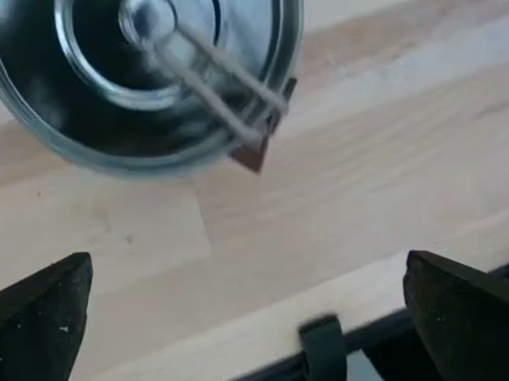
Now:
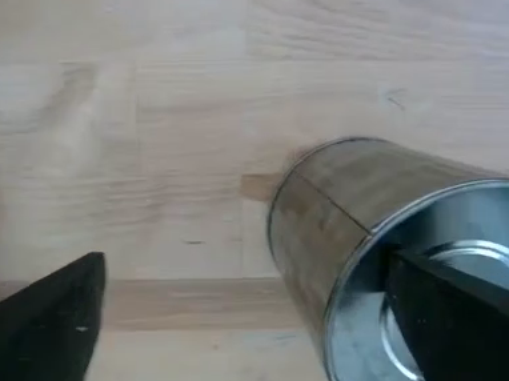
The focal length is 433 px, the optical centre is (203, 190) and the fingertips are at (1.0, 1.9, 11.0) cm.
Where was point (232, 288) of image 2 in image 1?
[18, 131]
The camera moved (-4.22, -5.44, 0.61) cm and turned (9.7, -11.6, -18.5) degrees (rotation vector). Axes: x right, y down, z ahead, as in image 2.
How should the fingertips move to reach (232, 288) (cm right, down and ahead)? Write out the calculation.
Same point in image 1: (18, 131)
Lens distortion: small
With the camera's turn undone = (18, 131) rotated by (-9.7, 11.6, 18.5) degrees = (130, 167)
Parallax in y = 167 − 288 = -121 px
Pixels from centre = 167 − 190 = -23 px
Depth = (focal length × move down − pixels from centre × move ahead) ÷ parallax = (433 × (-5.44) − (-23) × 0.61) ÷ (-121) = (-2355.52 − (-14.03)) ÷ (-121) = -2341.49 ÷ (-121) = 19.4 cm
Right of the camera = (x − centre x) × depth ÷ focal length = (232 − 203) × 19.4 ÷ 433 = 1.3 cm
Down from the camera = (y − centre y) × depth ÷ focal length = (288 − 190) × 19.4 ÷ 433 = 4.4 cm
From the fingertips = (right, down, depth) − fingertips = (1.3, 4.4, 19.4) − (1.0, 1.9, 11.0) = (0.3, 2.5, 8.4) cm
Between the fingers? no
